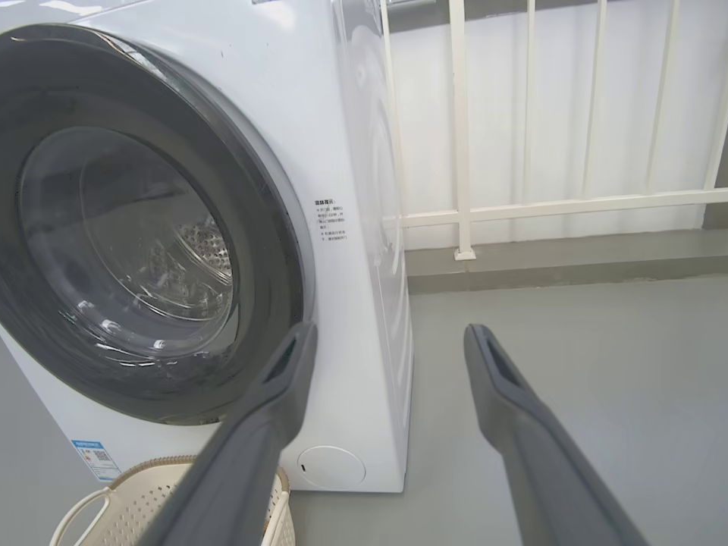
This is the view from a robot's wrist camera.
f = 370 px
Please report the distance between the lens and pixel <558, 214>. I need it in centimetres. 114.0
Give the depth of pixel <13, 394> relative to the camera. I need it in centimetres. 101.5
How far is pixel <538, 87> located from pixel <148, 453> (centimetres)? 126.3
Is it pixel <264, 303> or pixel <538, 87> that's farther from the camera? pixel <538, 87>
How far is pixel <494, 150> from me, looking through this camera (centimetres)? 114.1
